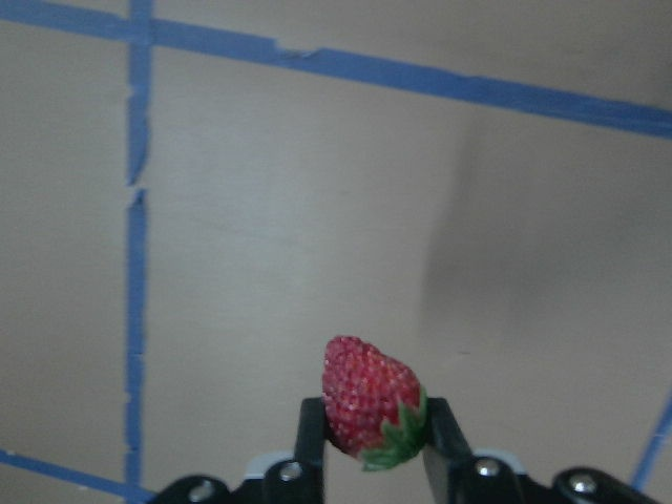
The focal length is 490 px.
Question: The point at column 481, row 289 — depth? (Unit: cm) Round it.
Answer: 20

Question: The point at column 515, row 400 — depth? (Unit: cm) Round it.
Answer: 22

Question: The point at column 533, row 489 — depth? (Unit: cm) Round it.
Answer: 11

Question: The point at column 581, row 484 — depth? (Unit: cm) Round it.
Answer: 10

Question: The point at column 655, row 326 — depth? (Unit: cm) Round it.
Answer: 20

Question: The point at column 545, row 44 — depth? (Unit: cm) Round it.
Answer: 17

